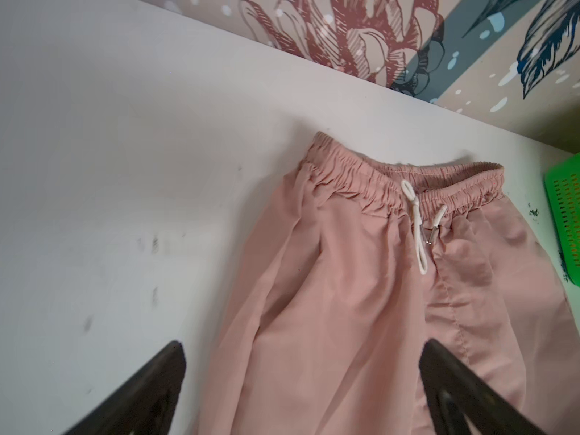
If this photo were flipped vertically, would the white drawstring located at [420, 249] appear on the left or right side of the gripper?

right

Reading the photo right to left like a line of Arabic text, do you come to the white drawstring located at [420, 249] before or after the photo's centre?

before

